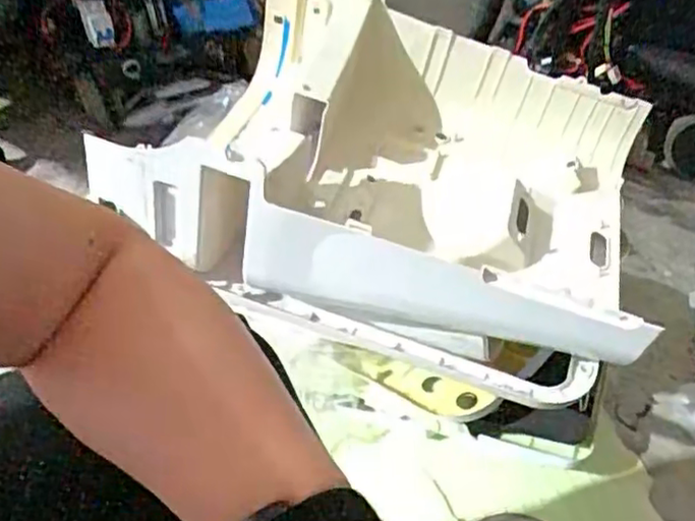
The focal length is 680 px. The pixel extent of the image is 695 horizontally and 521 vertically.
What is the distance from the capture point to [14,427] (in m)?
0.411

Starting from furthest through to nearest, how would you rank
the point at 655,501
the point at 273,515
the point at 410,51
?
the point at 410,51 → the point at 655,501 → the point at 273,515

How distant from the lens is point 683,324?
3.117 ft

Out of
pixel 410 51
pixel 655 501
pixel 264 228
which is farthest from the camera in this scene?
pixel 410 51

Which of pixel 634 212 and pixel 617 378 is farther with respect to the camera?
pixel 634 212

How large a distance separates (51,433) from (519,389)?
450mm

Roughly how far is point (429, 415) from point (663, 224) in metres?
0.588

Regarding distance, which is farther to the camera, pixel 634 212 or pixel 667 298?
pixel 634 212

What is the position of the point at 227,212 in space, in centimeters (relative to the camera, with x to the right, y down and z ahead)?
(-12.3, -5.0, 71.4)

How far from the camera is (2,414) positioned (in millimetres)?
409

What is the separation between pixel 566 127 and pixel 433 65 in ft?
0.682

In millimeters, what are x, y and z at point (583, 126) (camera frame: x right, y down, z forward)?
(333, -189, 939)

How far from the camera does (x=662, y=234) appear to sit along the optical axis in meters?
1.129

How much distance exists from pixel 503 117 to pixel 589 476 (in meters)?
0.514

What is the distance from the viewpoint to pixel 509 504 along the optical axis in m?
0.833

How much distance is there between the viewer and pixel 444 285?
64.0 centimetres

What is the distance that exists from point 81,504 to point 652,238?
1004 millimetres

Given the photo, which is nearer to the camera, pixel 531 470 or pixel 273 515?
pixel 273 515

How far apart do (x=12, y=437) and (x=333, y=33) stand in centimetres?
68.6

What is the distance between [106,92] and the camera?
138.4 centimetres

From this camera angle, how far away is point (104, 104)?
1.416 m

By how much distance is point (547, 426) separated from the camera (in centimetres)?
82.8

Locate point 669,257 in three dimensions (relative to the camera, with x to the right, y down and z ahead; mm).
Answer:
(545, -5, 1111)
